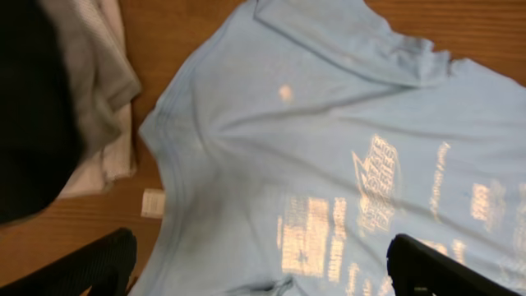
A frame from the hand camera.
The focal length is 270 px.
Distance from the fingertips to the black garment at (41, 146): 188 mm.
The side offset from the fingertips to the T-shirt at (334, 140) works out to 81 mm to the right.
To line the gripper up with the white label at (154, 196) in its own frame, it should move 118 mm to the left and 99 mm down.
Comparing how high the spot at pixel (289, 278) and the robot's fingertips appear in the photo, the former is lower.
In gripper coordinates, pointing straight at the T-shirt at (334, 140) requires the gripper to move down.
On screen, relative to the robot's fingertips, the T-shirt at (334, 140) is higher.
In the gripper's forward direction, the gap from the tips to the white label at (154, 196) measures 164 mm.
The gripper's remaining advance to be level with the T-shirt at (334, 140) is 209 mm.
